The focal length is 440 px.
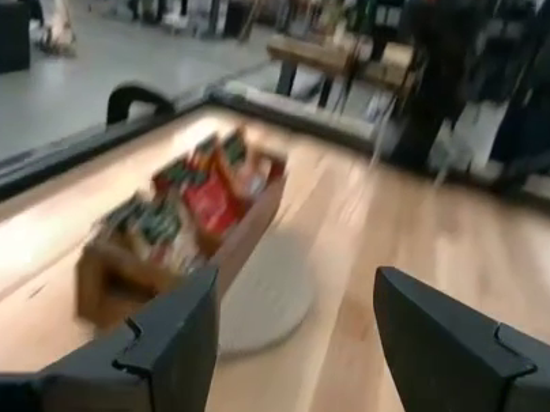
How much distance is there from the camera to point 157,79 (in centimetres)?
389.8

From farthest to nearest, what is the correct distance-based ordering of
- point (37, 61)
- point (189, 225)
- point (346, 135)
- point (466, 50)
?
1. point (37, 61)
2. point (346, 135)
3. point (466, 50)
4. point (189, 225)

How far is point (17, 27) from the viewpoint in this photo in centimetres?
319.3

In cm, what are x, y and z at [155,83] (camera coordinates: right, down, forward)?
(-103.1, -105.7, 380.0)

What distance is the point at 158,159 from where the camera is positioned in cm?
55.0

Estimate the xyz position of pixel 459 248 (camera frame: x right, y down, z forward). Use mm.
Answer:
(221, 51, 531)

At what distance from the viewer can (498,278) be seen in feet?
1.598

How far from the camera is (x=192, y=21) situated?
4953 millimetres

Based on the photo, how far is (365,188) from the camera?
623 mm

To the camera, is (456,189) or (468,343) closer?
(468,343)

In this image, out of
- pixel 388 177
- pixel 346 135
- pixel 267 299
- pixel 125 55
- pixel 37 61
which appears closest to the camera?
pixel 267 299

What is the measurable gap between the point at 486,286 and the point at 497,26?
29.0 centimetres

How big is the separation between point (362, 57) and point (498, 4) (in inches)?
50.70

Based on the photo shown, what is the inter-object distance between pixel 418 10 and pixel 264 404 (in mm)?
437

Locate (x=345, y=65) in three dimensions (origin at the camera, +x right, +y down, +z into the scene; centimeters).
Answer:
(27.1, -54.3, 172.0)

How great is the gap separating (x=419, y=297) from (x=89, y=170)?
46.8cm

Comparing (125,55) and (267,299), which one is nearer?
(267,299)

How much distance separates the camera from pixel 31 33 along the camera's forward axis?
382.5 cm

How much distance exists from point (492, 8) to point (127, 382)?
580 mm

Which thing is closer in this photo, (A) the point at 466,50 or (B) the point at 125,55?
(A) the point at 466,50

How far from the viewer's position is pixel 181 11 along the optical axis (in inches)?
193.57

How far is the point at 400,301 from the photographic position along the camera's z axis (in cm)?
9.1

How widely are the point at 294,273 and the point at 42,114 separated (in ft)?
9.142
